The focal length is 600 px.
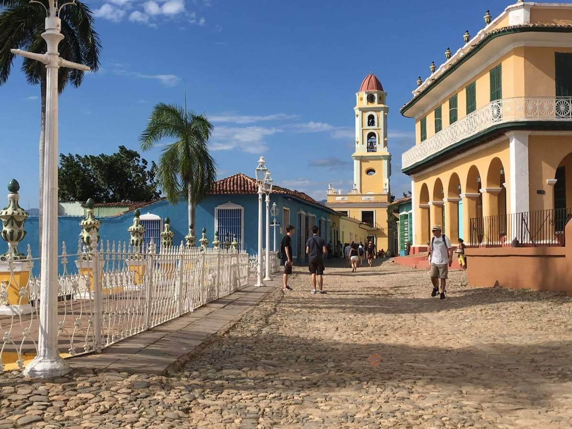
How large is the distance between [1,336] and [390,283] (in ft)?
42.2

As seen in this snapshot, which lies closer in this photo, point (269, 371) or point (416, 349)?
point (269, 371)

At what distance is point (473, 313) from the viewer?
1009 cm

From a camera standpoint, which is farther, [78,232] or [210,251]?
[78,232]

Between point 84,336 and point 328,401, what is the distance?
2.93 metres

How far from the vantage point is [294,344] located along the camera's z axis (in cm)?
720

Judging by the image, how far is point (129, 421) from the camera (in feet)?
13.2

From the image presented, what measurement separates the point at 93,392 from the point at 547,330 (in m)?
6.11

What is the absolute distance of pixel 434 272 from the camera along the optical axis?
12.6m

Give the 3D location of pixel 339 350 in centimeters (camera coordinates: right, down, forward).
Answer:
(61, 155, 683)

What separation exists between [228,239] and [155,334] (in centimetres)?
2227

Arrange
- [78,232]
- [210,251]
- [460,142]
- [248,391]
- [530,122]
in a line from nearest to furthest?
[248,391]
[210,251]
[530,122]
[460,142]
[78,232]

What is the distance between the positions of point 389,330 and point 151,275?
134 inches

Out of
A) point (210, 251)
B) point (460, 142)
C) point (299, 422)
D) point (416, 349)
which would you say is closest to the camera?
point (299, 422)

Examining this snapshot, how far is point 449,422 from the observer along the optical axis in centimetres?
411

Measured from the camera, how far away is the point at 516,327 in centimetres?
845

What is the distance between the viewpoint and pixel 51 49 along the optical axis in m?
5.05

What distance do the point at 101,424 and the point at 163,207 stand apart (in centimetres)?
2690

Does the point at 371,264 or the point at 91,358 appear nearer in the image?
the point at 91,358

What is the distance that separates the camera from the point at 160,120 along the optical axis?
26078 millimetres

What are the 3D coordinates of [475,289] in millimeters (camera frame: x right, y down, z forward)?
(4347, 1726, 13773)

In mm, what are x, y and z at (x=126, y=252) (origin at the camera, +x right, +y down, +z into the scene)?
(-1861, 440, 6973)

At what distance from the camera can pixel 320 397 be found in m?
4.79
